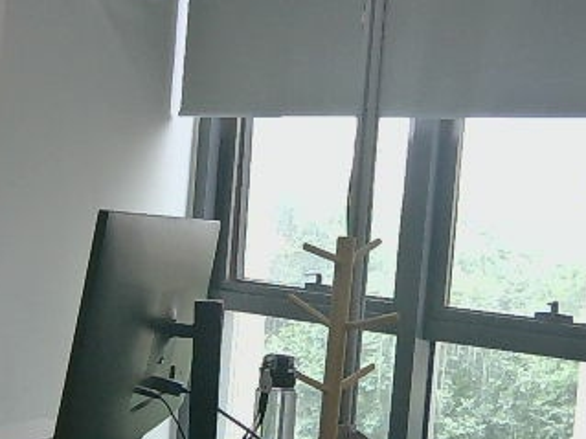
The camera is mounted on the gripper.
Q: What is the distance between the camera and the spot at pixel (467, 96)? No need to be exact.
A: 101 inches
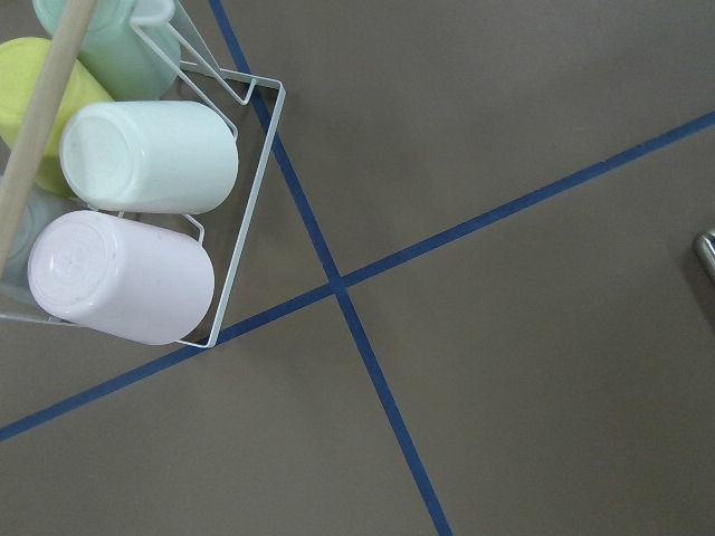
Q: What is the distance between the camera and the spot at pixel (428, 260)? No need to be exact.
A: 16 inches
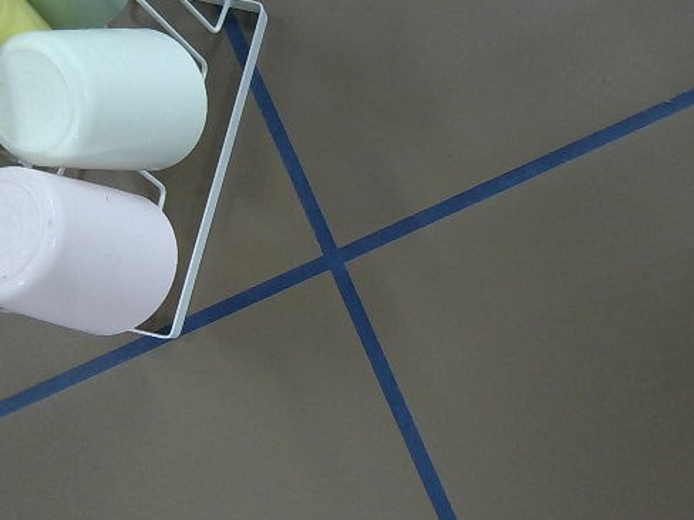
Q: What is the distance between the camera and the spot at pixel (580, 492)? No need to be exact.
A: 15 inches
